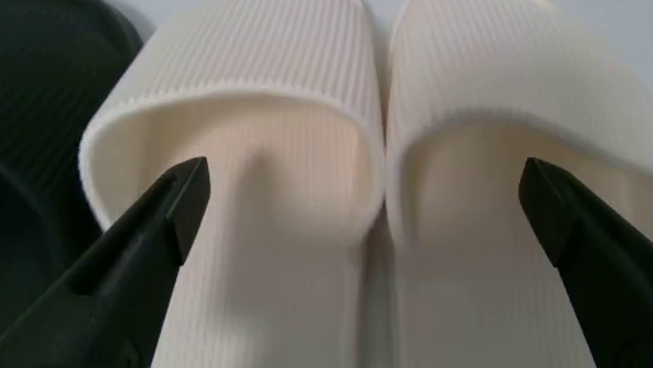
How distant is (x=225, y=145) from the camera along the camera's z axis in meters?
0.15

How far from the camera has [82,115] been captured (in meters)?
0.15

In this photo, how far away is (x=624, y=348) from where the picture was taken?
0.256 ft

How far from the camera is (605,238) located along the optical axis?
87 mm

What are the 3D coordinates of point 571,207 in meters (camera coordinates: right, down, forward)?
(0.058, 0.006, 0.096)

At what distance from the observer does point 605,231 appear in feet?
0.29

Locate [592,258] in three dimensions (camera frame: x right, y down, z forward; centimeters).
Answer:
(5.8, 1.6, 8.9)

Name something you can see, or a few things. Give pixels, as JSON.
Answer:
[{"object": "cream slippers", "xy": [317, 104]}]

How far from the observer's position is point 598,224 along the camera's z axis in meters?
0.09

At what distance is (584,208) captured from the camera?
0.10m

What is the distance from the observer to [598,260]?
8.6cm
